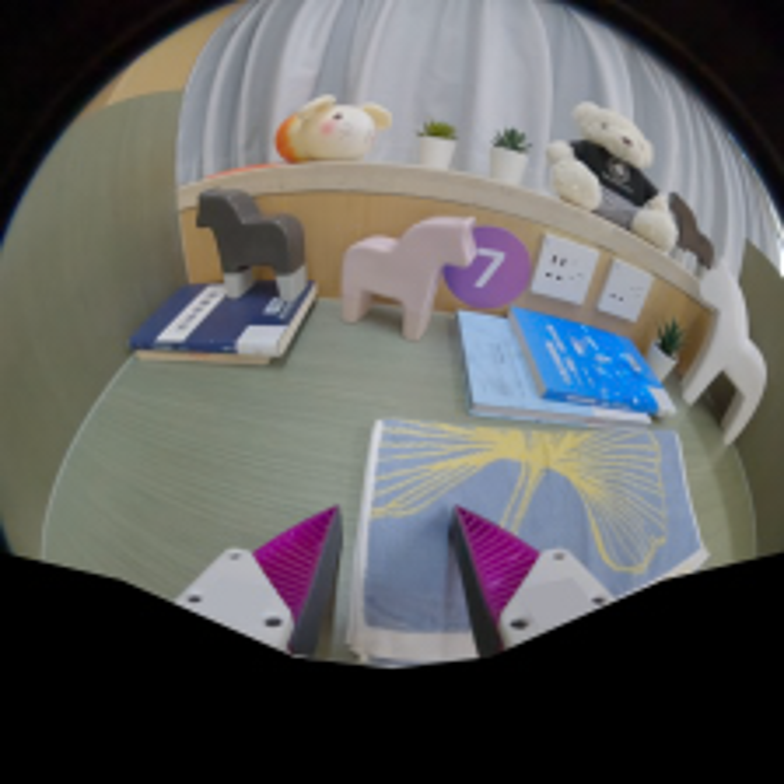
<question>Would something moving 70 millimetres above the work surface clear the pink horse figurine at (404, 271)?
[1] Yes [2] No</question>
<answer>[2] No</answer>
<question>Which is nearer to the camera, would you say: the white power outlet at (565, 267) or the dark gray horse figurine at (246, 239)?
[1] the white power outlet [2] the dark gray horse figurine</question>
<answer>[2] the dark gray horse figurine</answer>
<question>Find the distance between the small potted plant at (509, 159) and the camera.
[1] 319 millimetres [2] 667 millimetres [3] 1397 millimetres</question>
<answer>[1] 319 millimetres</answer>
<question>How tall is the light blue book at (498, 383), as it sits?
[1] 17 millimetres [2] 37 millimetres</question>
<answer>[1] 17 millimetres</answer>
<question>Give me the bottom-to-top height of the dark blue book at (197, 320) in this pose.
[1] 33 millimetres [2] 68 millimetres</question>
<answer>[1] 33 millimetres</answer>
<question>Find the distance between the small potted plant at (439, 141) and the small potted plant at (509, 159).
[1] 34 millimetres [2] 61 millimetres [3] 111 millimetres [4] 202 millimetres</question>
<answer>[3] 111 millimetres</answer>
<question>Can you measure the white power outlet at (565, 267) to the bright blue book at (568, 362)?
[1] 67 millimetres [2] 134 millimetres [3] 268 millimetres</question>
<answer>[2] 134 millimetres</answer>
